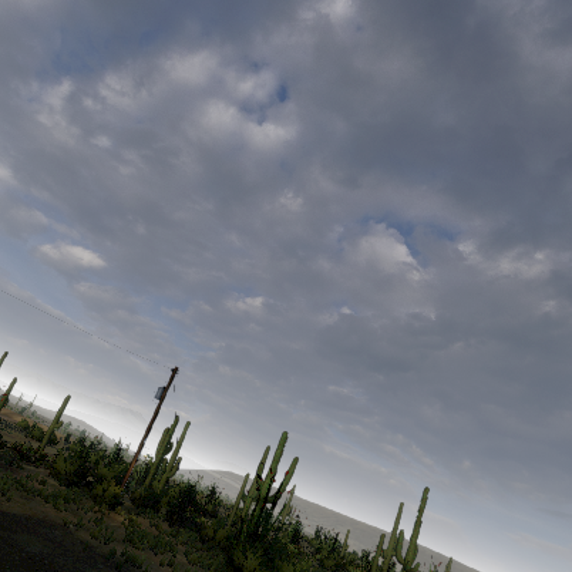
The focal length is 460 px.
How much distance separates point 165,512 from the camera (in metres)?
25.6

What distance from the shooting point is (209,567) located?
722 inches

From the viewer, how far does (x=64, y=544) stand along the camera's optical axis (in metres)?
12.1

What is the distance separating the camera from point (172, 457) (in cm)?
3492

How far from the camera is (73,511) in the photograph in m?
17.4

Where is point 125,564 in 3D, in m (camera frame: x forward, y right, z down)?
(13.06, -5.08, 8.84)

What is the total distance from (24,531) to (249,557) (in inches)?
379

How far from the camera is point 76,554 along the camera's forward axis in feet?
38.1

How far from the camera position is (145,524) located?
21851mm

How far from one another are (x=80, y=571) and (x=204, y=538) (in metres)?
14.3

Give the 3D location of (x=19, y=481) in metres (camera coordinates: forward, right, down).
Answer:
(17.16, -11.24, 8.28)

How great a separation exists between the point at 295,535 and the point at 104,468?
38893mm

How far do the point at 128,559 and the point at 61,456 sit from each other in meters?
10.7

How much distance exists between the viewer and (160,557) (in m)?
16.4

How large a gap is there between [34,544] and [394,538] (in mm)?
57665

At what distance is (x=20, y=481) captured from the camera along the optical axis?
1716 centimetres

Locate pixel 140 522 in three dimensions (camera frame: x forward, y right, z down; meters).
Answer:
(20.28, -7.11, 11.56)
